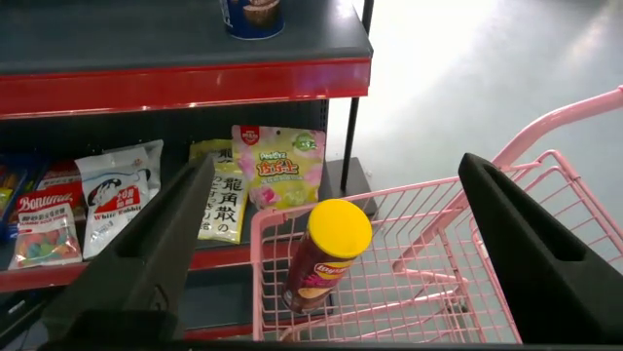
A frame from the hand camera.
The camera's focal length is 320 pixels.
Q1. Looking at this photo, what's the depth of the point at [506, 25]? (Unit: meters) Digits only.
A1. 2.199

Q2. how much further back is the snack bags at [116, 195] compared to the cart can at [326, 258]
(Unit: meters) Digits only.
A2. 0.326

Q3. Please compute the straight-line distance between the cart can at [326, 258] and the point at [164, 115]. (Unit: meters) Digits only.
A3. 0.573

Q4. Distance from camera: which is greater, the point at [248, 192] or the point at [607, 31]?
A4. point at [607, 31]

